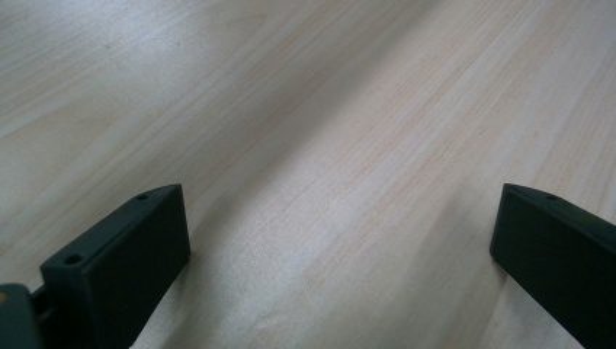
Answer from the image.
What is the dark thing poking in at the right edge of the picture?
A gripper finger

Does the surface at [209, 58] fall at a range of less than 8 cm from the camera? True or false?
false

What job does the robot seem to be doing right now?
No clear task; the gripper is open and empty

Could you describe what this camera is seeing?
The view is filled by a pale surface with a diagonal wood grain and some soft shadows. Two dark gripper fingers reach in from the lower left and the right edge. Nothing is sitting on the surface between them.

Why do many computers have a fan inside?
The fan moves air over the hot parts to keep them from overheating.

